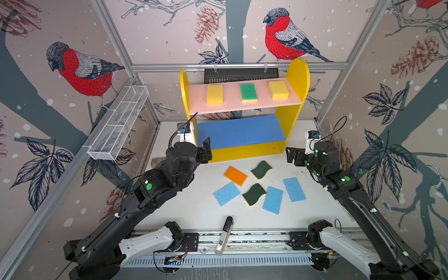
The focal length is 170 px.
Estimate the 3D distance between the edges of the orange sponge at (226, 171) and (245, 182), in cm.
12.3
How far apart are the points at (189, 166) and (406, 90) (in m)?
0.82
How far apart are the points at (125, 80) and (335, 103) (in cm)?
128.6
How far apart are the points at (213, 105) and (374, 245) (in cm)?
66.7
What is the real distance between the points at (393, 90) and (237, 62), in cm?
71.0
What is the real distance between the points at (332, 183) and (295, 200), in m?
0.40
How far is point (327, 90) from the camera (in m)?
1.09
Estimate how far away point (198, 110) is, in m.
0.71
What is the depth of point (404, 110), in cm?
63.9
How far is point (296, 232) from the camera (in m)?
0.76
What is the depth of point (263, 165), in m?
0.98
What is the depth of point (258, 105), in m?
0.73
